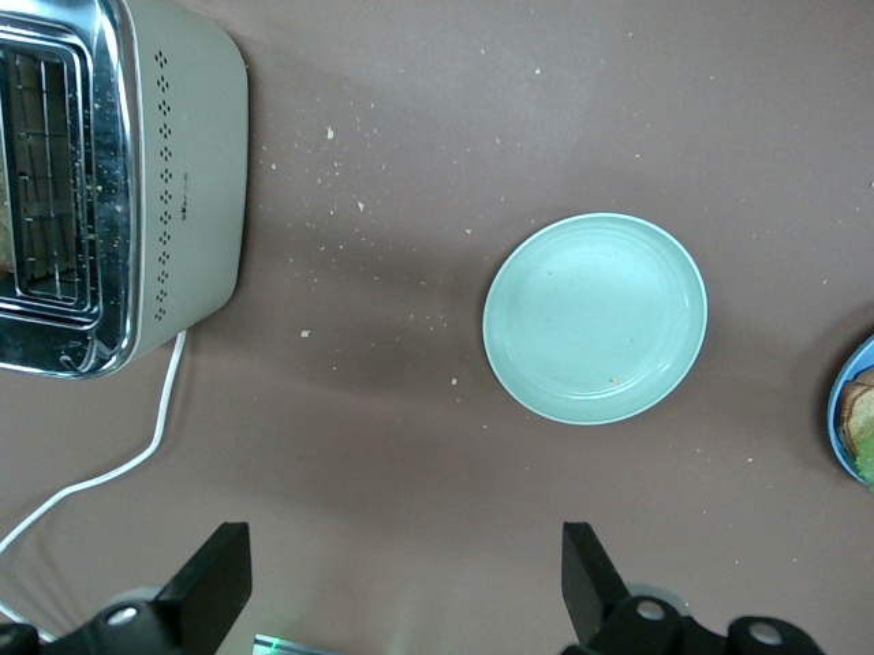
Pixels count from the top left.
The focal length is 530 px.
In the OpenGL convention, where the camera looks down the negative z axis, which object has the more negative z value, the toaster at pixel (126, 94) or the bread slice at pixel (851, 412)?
the bread slice
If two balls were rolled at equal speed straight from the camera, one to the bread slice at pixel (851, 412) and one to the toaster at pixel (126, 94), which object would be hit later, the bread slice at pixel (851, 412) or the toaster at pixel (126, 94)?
the bread slice
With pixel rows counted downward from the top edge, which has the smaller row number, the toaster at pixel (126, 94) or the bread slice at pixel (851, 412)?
the toaster
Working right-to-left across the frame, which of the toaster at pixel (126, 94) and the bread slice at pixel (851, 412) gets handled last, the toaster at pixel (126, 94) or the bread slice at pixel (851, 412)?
the toaster
